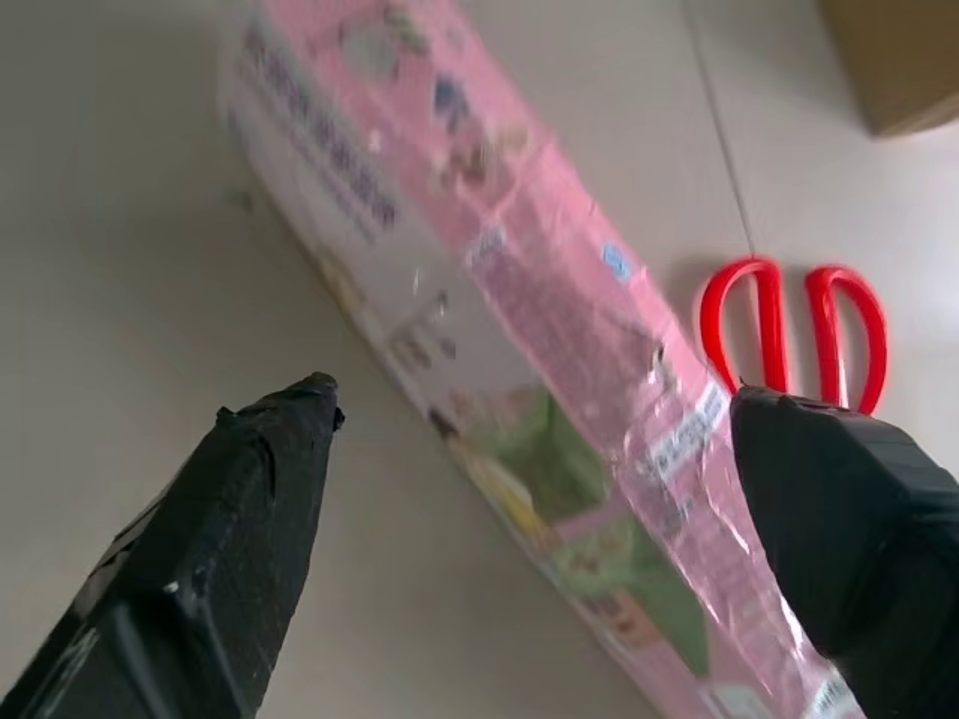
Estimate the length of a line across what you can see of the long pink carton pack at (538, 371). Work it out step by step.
Real size ≈ 6.6 cm
Edge pixels: (443, 438), (655, 289)
Apparent size = √((655 − 443)² + (438 − 289)²) = 259 px
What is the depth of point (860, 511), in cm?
6.7
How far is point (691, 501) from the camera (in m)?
0.13
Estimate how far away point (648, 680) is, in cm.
15.4
